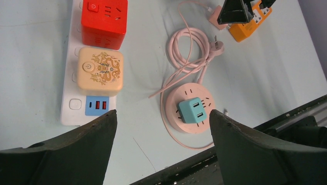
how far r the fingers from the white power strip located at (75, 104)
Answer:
16.4cm
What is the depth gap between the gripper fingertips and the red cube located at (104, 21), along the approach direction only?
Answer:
13.9cm
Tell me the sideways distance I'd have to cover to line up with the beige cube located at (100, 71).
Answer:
8.0cm left
